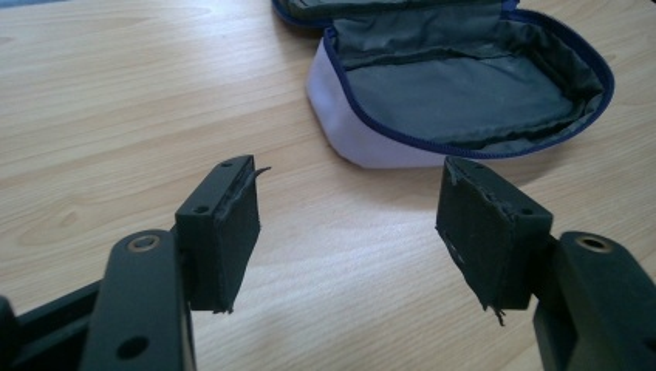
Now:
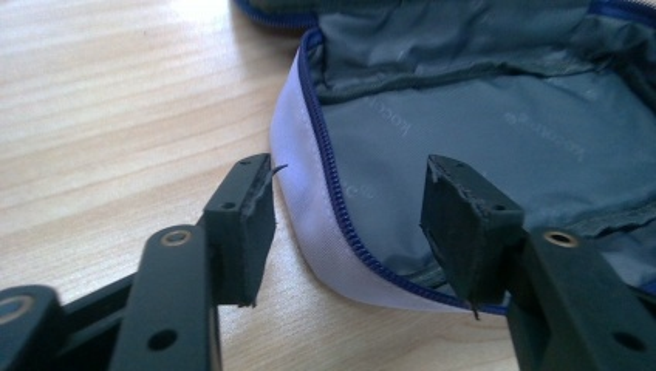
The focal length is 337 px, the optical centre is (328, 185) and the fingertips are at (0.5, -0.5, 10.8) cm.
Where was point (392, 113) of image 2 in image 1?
[380, 77]
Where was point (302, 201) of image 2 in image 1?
[329, 110]
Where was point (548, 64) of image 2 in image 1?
[481, 51]
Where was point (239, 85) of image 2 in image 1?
[283, 64]
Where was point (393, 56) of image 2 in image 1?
[379, 45]
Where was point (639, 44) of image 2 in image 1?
[535, 36]
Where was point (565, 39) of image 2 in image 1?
[490, 36]
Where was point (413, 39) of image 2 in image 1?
[391, 34]
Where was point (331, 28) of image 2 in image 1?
[341, 27]
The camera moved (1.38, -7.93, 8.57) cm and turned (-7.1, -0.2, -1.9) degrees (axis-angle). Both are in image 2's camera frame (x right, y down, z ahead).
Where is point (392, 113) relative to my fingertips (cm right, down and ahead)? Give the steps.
In image 1: (380, 77)
Lens distortion: small
Without the rotation = (380, 77) rotated by (7.1, 0.2, 1.9) degrees = (388, 31)
Disparity in y = 31 - 113 = -82 px
Pixels from centre = 31 - 185 = -154 px
Depth = (focal length · move down - pixels from centre · move ahead) / disparity = (337 · (-7.93) - (-154) · 8.57) / (-82) = (-2672.41 - (-1319.78)) / (-82) = -1352.63 / (-82) = 16.5 cm
Right of the camera = (x - centre x) · depth / focal length = (392 - 328) · 16.5 / 337 = 3.1 cm
Down from the camera = (y - centre y) · depth / focal length = (113 - 185) · 16.5 / 337 = -3.5 cm
Offset = (right, down, depth) - fingertips = (3.1, -3.5, 16.5) - (0.5, -0.5, 10.8) = (2.6, -3.0, 5.7) cm
Between the fingers? no
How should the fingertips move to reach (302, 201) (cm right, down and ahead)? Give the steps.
In image 1: (329, 110)
Lens distortion: small
Without the rotation = (329, 110) rotated by (7.1, 0.2, 1.9) degrees = (334, 65)
Disparity in y = 65 - 201 = -136 px
Pixels from centre = 65 - 185 = -120 px
Depth = (focal length · move down - pixels from centre · move ahead) / disparity = (337 · (-7.93) - (-120) · 8.57) / (-136) = (-2672.41 - (-1028.4)) / (-136) = -1644.01 / (-136) = 12.1 cm
Right of the camera = (x - centre x) · depth / focal length = (302 - 328) · 12.1 / 337 = -0.9 cm
Down from the camera = (y - centre y) · depth / focal length = (201 - 185) · 12.1 / 337 = 0.6 cm
Offset = (right, down, depth) - fingertips = (-0.9, 0.6, 12.1) - (0.5, -0.5, 10.8) = (-1.4, 1.1, 1.3) cm
Between the fingers? maybe
